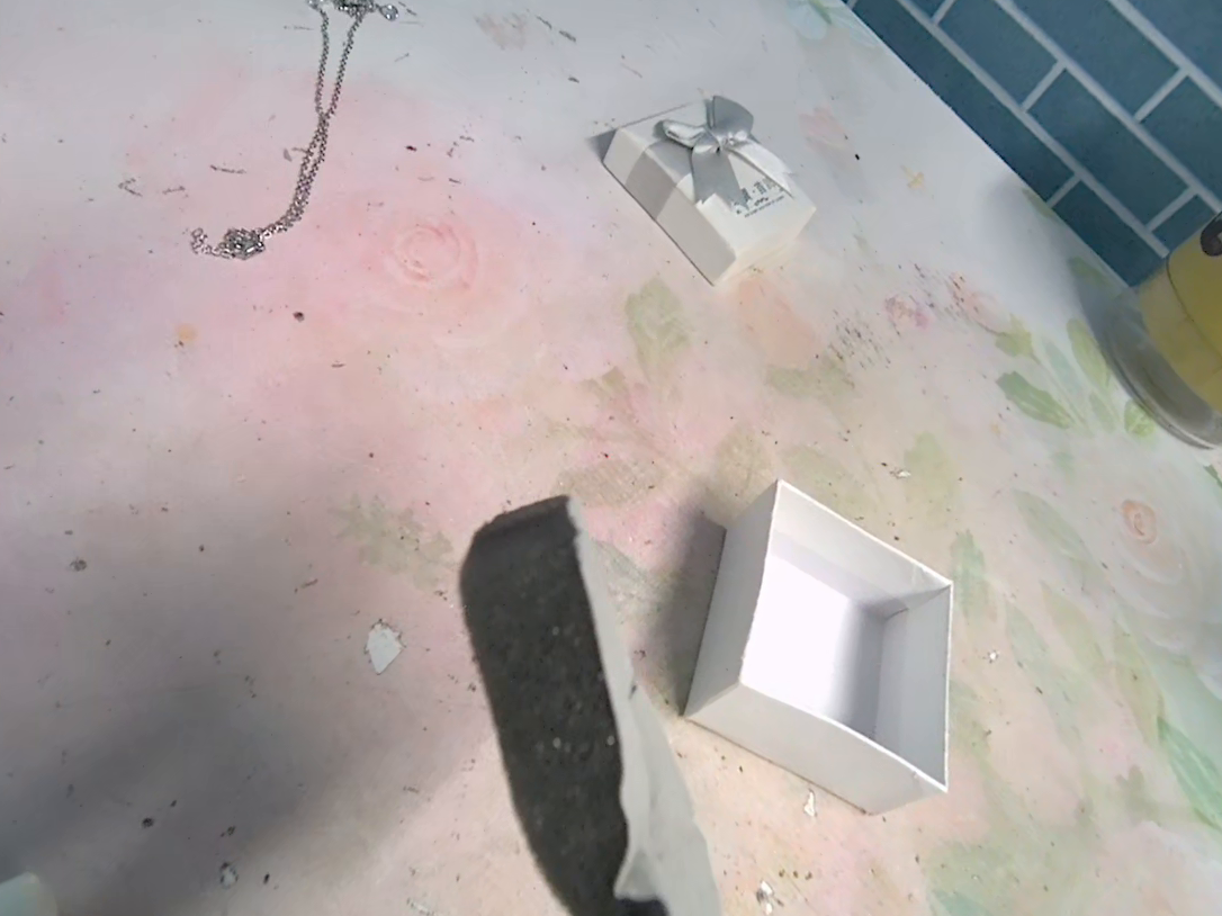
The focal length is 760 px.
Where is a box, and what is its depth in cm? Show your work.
Pixel: (798, 640)
Opposite edges: (782, 764), (896, 549)
Span in pixels = sqrt((896 - 782)^2 + (764 - 549)^2) = 243 px
Actual span ≈ 7.8 cm
Distance from the camera = focal length * actual span / span in pixels = 760 * 7.8 / 243 = 24.4 cm
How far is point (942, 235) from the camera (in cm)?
43.8
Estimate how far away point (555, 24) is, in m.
0.368
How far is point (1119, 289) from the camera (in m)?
0.511
